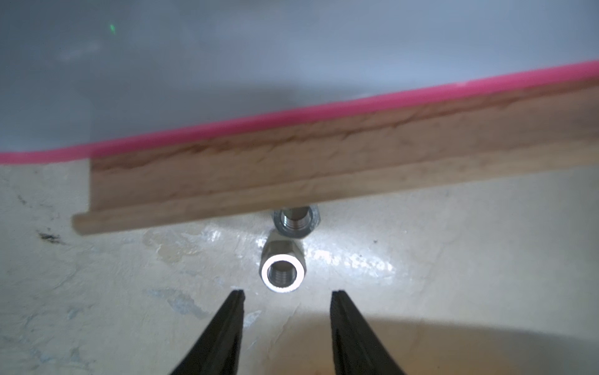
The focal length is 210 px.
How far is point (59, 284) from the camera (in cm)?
13.0
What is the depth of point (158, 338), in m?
0.14
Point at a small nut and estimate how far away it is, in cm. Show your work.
Position in the image: (296, 222)
Edge pixels: (275, 226), (319, 219)
Size in pixels = sqrt((319 - 275)**2 + (226 - 219)**2) = 45 px
Physical size ~ 2.4 cm
Depth = focal length * physical size / size in pixels = 210 * 2.4 / 45 = 11.2 cm
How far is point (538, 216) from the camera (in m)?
0.12
